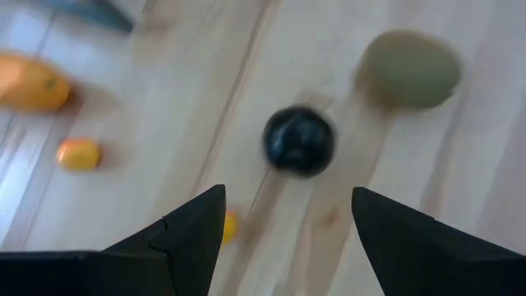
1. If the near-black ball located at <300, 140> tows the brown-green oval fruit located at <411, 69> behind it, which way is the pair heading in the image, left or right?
Left
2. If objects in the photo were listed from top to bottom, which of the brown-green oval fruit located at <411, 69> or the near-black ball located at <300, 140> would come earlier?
The brown-green oval fruit
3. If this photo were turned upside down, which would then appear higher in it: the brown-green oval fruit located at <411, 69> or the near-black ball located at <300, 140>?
The near-black ball
